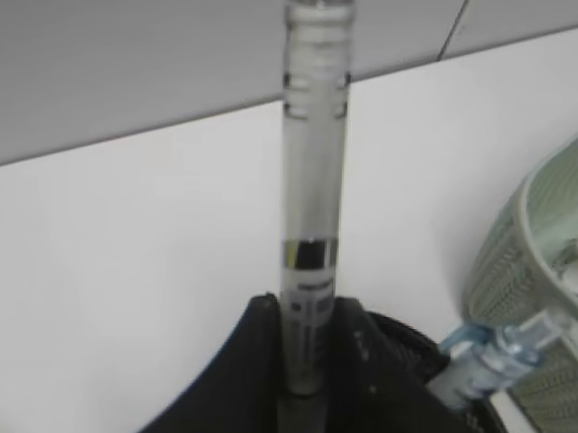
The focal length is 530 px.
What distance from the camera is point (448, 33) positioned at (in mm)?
317

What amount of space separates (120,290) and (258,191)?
0.082 m

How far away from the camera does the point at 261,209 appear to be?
10.60 inches

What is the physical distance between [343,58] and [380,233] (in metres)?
0.188

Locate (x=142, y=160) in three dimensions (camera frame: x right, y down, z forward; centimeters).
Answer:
(-7.6, -2.9, 27.6)

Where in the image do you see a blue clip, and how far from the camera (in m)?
(498, 357), 0.123 m

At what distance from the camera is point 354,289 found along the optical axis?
25.4 cm

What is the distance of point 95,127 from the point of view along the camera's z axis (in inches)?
10.71

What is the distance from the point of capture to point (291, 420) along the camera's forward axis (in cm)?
11.3

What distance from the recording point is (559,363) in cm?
17.6

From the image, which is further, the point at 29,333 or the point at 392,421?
the point at 29,333

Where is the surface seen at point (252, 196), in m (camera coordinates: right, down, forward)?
(-0.019, -0.010, 0.272)

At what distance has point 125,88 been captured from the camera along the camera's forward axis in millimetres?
257

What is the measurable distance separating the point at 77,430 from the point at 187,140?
0.146 metres

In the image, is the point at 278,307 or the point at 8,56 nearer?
the point at 278,307

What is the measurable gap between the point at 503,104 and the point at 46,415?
0.287 m

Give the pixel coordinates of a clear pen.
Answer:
(313,170)

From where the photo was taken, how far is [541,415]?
207 millimetres

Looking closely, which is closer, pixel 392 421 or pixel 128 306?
pixel 392 421
